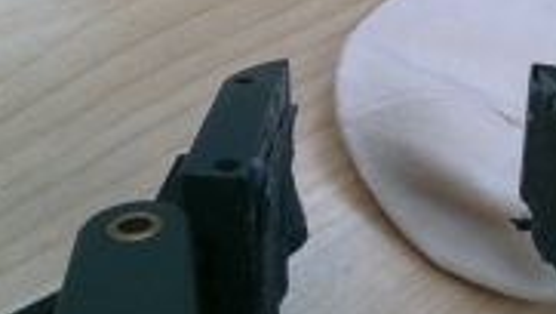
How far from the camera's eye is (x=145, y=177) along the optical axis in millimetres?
140

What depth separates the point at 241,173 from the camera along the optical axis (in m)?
0.075

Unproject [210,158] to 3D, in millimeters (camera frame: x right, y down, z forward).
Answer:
(-8, 0, 78)

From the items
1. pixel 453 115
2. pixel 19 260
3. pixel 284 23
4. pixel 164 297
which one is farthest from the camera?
pixel 284 23

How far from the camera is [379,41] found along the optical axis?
0.165m

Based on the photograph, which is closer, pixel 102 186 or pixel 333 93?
pixel 102 186

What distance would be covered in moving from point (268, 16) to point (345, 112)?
3.6 cm

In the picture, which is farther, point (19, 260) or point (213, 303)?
point (19, 260)

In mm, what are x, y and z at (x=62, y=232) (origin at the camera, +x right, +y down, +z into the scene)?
(-40, 14, 131)

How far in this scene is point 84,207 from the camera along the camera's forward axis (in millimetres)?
135

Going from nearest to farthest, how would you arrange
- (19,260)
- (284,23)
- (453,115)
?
(19,260) < (453,115) < (284,23)

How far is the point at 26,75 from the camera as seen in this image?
14.9 cm

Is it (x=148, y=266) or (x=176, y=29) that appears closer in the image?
(x=148, y=266)

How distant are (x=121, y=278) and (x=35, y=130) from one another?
0.278 ft

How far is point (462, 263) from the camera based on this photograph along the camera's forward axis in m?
0.135

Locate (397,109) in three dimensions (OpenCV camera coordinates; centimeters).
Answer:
(2.8, -1.1, 15.0)

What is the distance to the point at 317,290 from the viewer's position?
13.2 cm

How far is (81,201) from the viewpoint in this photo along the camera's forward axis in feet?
0.444

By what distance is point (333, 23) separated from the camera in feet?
0.564

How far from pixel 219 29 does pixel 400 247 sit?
69 mm

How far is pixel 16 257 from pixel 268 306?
0.064 m

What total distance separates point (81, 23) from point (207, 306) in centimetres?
10.1

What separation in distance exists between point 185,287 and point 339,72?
4.04 inches
